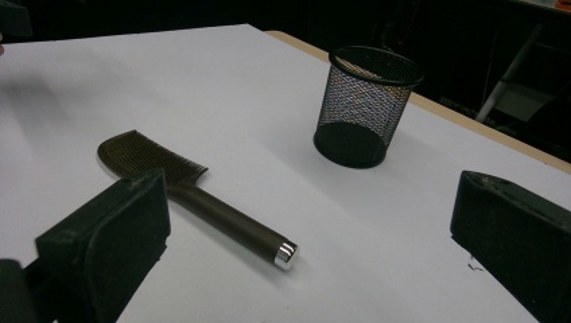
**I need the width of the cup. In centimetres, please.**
7.4 cm

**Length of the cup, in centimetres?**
12.5 cm

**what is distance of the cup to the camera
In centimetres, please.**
24.2 cm

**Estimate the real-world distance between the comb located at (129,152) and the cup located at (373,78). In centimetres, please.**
23.0 cm

